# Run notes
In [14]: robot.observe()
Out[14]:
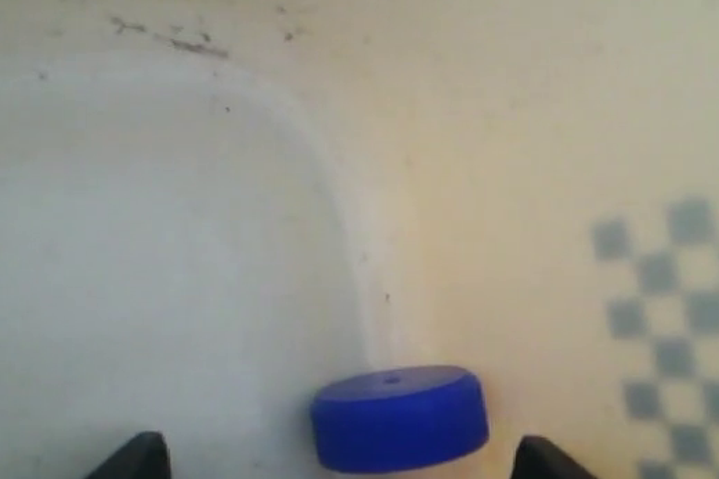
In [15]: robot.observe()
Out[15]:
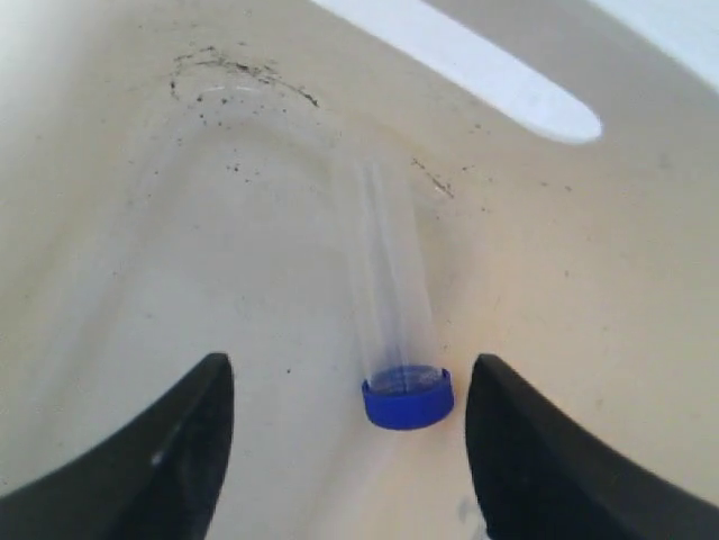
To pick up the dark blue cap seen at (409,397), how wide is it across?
33 mm
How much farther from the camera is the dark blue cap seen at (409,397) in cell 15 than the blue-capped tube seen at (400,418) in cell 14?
87 mm
